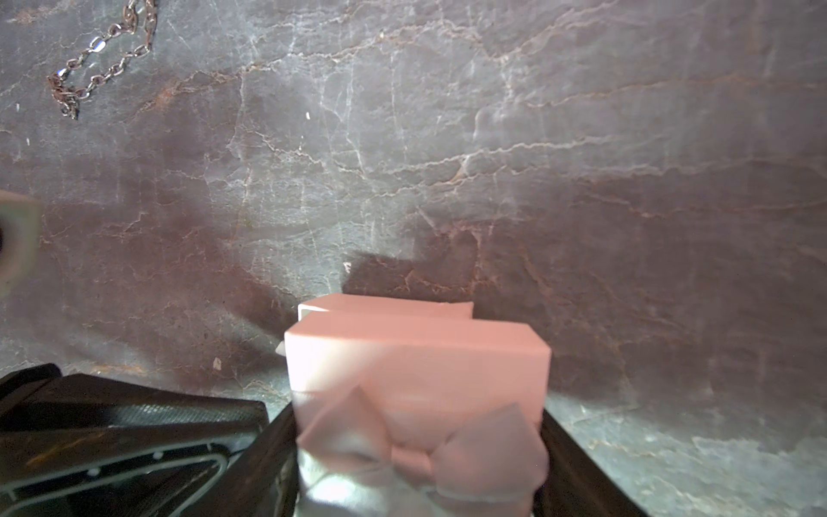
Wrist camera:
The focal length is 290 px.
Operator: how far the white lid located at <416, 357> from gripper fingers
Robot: Around 3.0 centimetres to the white lid located at <416, 357>.
